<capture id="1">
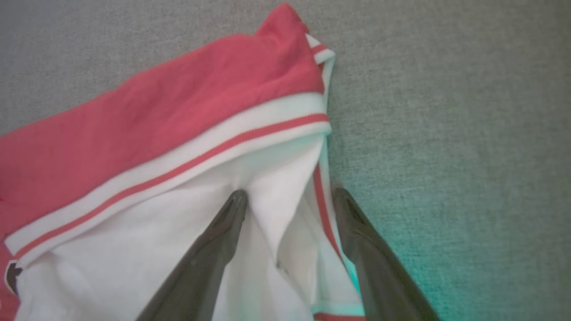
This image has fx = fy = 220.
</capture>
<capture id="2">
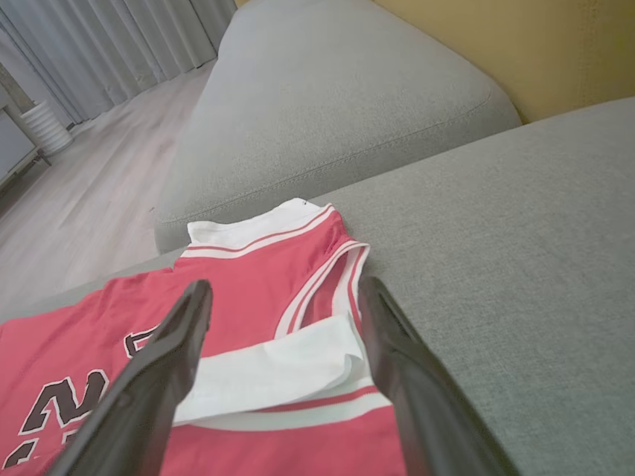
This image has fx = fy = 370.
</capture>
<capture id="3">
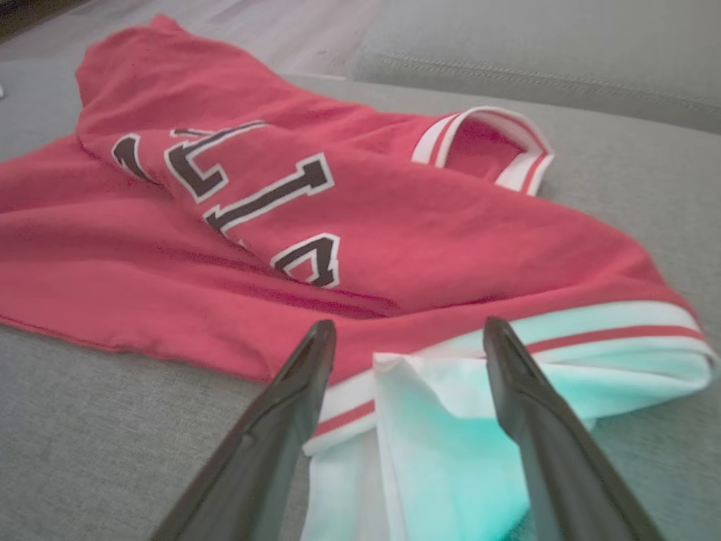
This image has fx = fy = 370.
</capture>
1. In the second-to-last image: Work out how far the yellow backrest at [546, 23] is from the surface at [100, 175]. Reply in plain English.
A straight line from the yellow backrest at [546, 23] to the surface at [100, 175] would be 84.9 inches long.
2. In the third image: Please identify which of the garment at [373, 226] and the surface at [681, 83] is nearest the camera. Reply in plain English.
Between the garment at [373, 226] and the surface at [681, 83], the one closer to the camera is the garment at [373, 226].
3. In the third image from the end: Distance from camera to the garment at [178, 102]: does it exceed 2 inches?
Yes.
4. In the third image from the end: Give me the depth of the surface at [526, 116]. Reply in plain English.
The range from the camera to the surface at [526, 116] is 3.5 inches.
